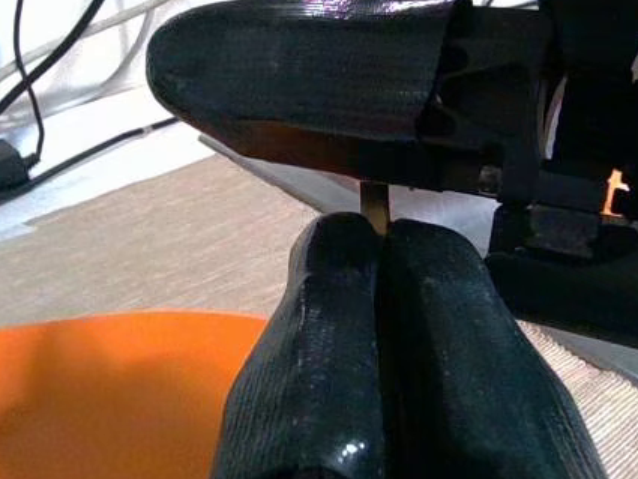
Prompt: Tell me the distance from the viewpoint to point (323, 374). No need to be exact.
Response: about 6 cm

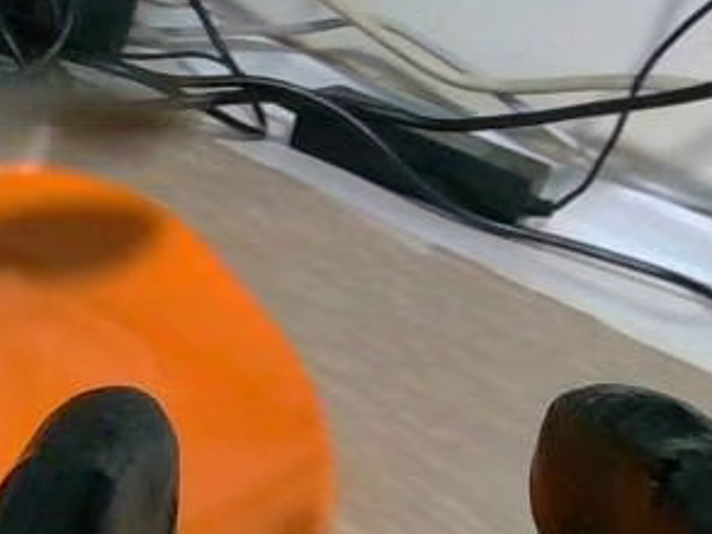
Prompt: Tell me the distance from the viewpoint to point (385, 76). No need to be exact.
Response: about 56 cm

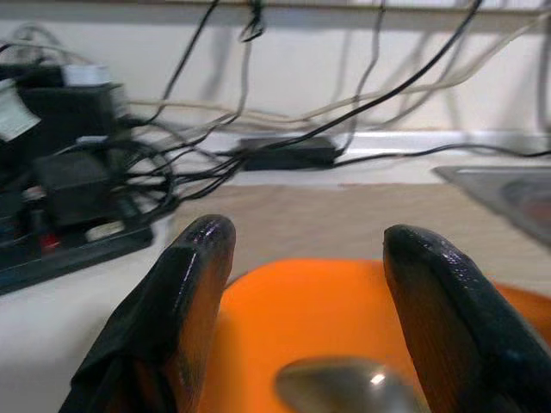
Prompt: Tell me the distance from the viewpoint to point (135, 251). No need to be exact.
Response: about 29 cm

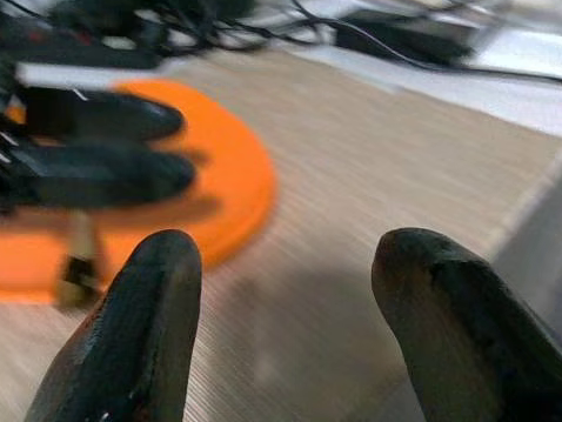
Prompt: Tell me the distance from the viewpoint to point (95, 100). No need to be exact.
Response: about 21 cm

